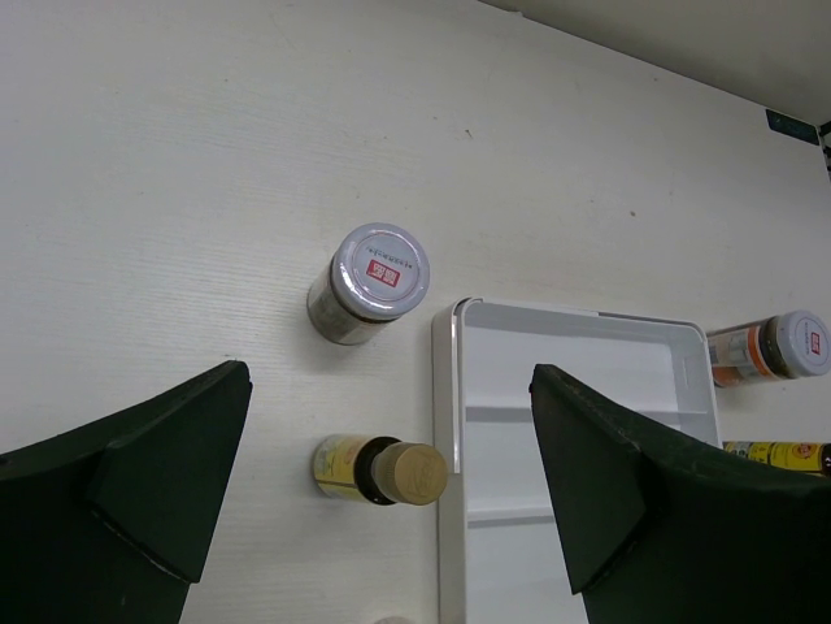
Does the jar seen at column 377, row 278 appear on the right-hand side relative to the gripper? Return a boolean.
false
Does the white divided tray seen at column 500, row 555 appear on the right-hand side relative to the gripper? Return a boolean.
true
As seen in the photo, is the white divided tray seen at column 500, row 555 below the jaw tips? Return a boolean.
true
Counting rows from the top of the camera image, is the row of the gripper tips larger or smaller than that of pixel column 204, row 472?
smaller
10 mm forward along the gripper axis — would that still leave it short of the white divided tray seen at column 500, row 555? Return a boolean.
true
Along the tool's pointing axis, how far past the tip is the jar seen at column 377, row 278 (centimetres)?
13.6 cm
